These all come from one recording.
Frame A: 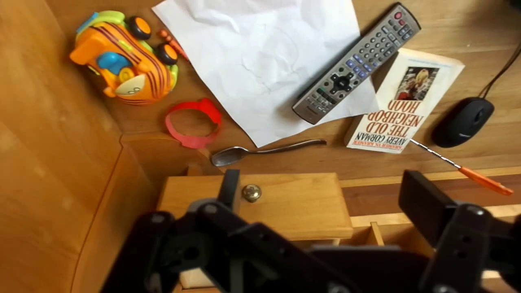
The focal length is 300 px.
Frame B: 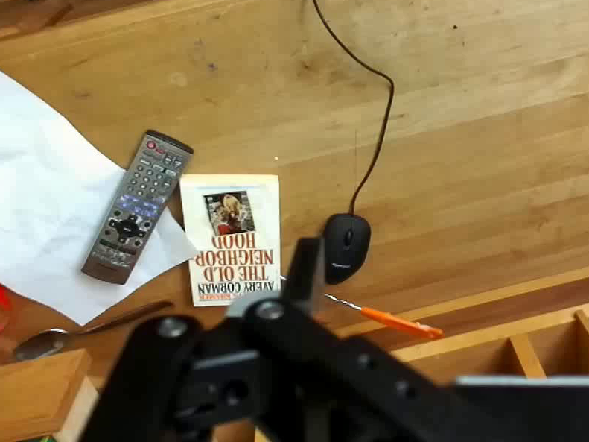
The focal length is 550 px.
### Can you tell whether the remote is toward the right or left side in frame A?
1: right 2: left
1

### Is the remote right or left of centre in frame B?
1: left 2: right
1

